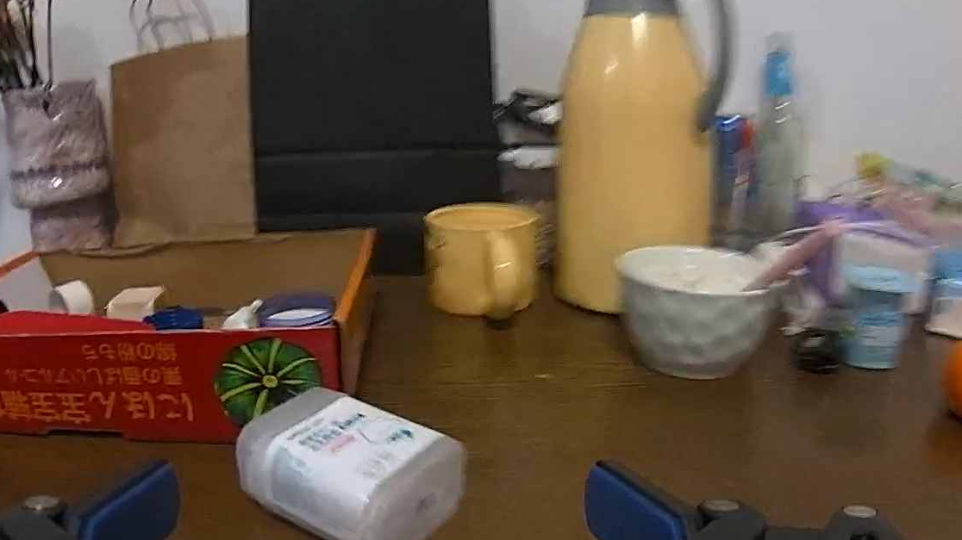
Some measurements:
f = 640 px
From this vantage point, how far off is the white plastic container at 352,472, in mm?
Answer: It's 248 millimetres away.
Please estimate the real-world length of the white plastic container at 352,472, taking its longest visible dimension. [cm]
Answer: Roughly 9.8 centimetres.
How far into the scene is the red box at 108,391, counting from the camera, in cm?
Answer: Close to 34.1 centimetres.
